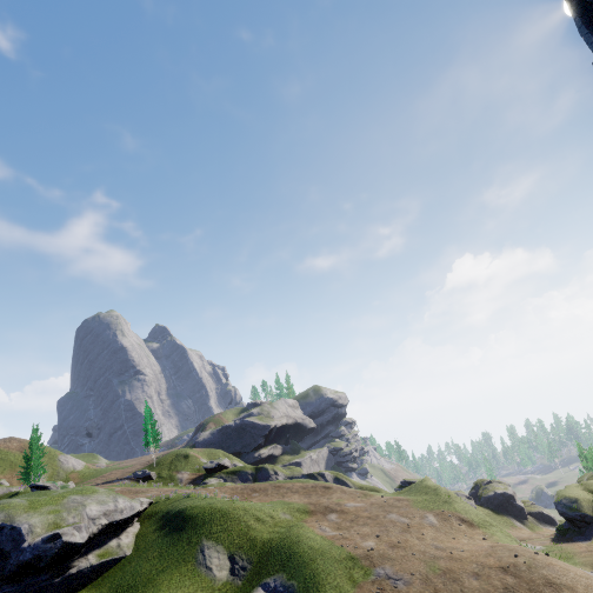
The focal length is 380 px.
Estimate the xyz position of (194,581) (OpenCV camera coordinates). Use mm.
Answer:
(-6803, 19307, 24622)

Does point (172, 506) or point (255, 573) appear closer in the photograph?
point (255, 573)

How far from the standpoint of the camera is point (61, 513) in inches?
1096

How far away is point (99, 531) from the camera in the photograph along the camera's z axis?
28990mm

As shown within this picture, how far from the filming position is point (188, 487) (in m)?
47.9

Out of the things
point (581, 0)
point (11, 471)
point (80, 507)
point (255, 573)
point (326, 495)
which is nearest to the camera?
point (581, 0)

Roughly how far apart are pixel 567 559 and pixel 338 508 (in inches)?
689

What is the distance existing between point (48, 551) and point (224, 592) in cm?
1196

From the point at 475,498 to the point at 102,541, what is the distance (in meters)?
44.6

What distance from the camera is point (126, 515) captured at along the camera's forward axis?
31.2m

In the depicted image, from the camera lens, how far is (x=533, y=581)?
17373mm

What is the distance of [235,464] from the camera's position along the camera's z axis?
6276 cm

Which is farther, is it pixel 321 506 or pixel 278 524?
pixel 321 506

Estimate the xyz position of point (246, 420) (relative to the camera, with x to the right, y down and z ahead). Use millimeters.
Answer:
(-9653, 24739, 73520)

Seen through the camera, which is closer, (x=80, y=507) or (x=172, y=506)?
(x=80, y=507)

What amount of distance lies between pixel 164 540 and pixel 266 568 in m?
9.29

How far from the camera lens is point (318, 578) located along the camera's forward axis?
21.6 meters

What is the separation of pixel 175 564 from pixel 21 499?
13638 mm

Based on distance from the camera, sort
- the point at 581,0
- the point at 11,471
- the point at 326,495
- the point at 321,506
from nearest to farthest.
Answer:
1. the point at 581,0
2. the point at 321,506
3. the point at 326,495
4. the point at 11,471

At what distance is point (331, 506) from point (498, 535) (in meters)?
13.7

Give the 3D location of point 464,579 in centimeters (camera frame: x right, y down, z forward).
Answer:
(901, 1519, 1880)

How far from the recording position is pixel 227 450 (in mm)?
70268

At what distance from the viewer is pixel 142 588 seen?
2455cm
